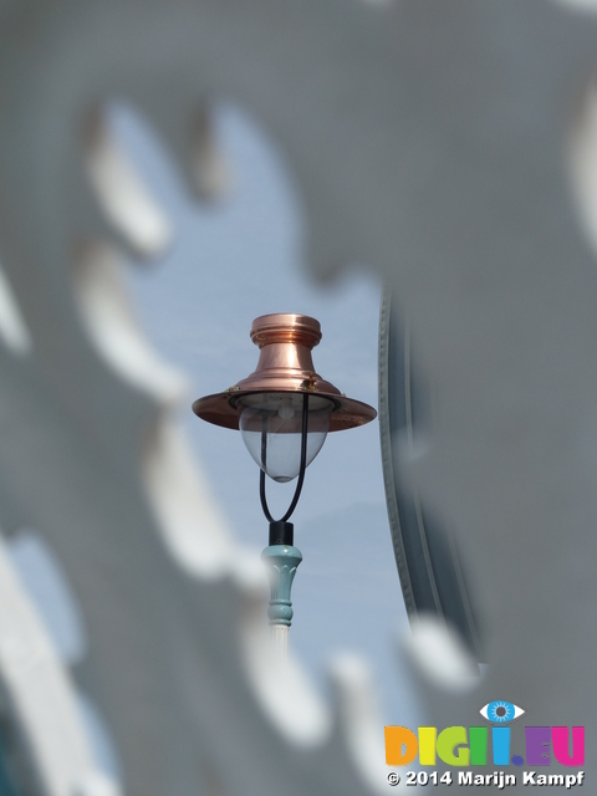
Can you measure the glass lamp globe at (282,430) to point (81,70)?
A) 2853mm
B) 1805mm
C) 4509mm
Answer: A) 2853mm
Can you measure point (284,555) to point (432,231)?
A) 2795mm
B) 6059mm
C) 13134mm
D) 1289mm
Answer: A) 2795mm
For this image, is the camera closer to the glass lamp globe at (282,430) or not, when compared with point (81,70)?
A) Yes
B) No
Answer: B) No
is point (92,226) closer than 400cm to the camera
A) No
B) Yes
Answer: B) Yes
